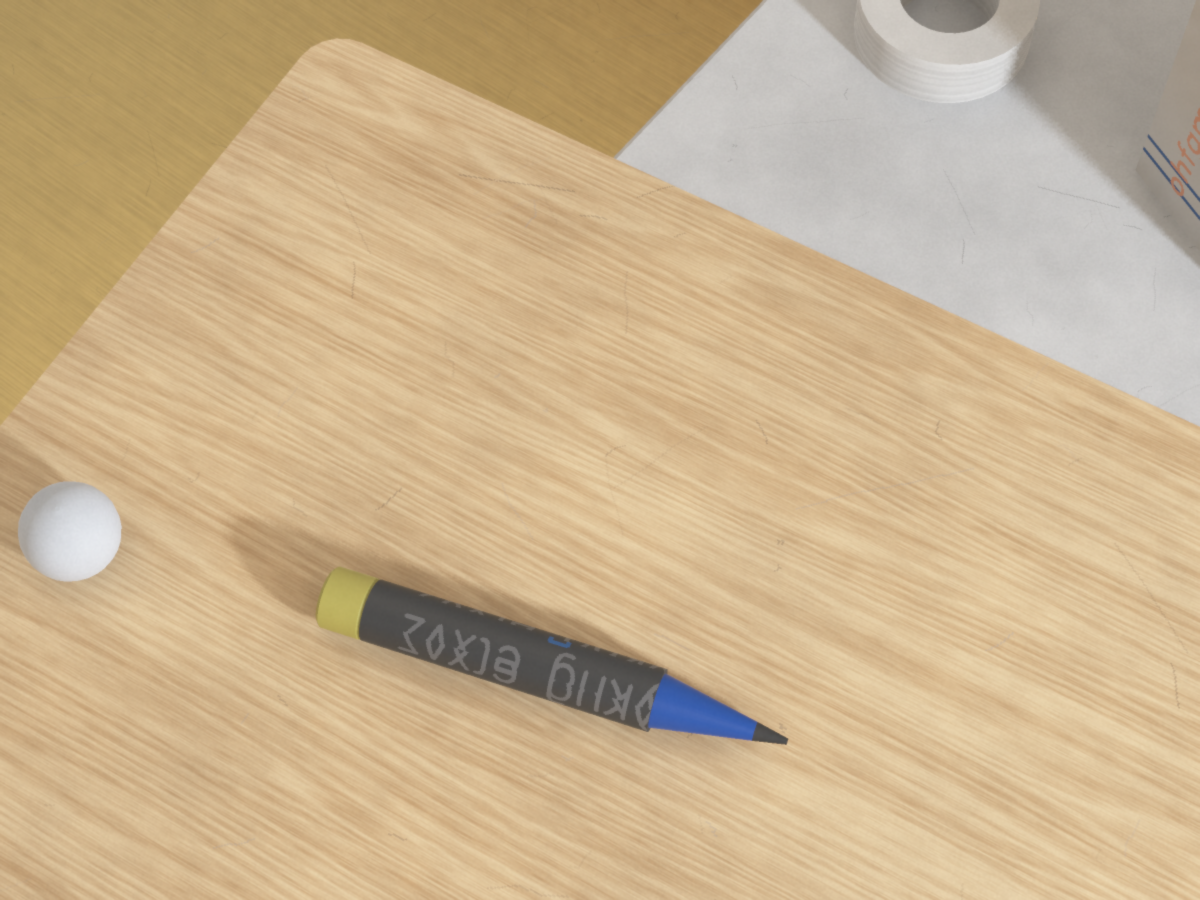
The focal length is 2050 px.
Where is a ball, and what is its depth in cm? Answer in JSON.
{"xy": [69, 531], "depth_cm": 55.6}
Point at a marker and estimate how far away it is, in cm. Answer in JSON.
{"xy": [525, 658], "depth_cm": 54.6}
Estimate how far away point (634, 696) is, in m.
0.541
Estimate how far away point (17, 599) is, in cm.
57.6
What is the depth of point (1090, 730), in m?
0.552
